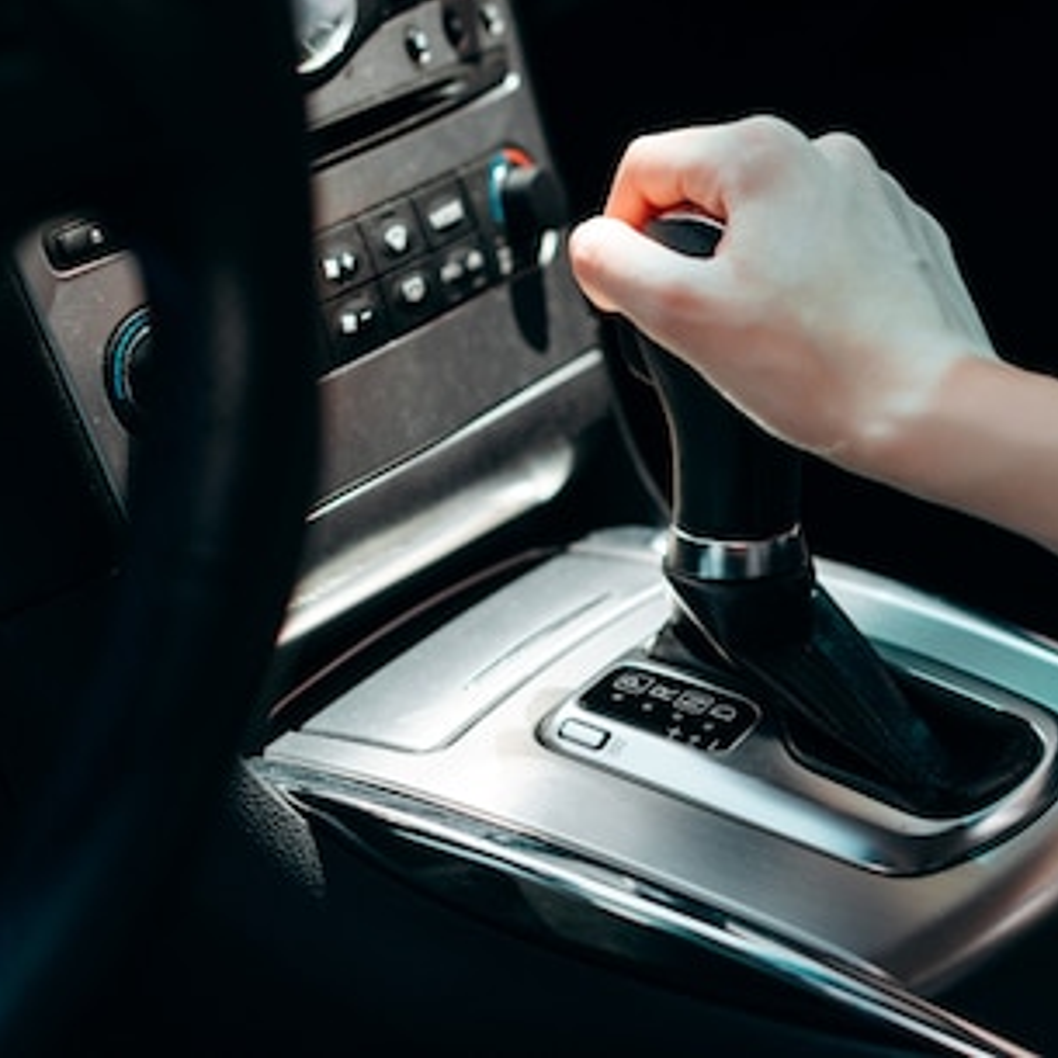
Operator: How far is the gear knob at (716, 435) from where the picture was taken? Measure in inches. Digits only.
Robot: 35.7
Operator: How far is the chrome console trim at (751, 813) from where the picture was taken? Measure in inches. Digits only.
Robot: 36.1
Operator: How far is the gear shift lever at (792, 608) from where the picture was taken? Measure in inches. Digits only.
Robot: 36.7
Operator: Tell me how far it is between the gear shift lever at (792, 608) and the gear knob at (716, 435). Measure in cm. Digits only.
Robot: 5.9
